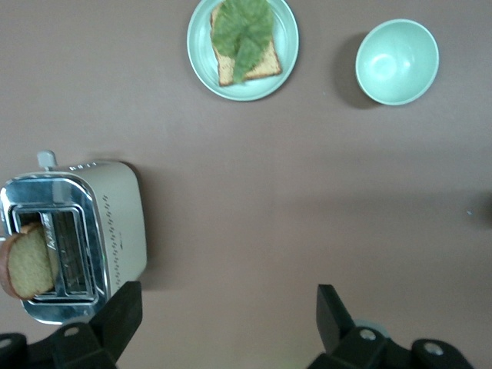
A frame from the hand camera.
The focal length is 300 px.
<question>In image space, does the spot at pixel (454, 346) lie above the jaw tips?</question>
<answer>no</answer>
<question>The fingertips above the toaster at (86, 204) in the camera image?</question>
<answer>no</answer>
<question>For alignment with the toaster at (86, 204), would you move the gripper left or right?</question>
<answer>left</answer>
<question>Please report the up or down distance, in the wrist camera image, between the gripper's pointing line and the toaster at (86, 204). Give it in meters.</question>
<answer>up: 0.014</answer>
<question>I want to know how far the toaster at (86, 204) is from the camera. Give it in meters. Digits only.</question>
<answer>0.441</answer>
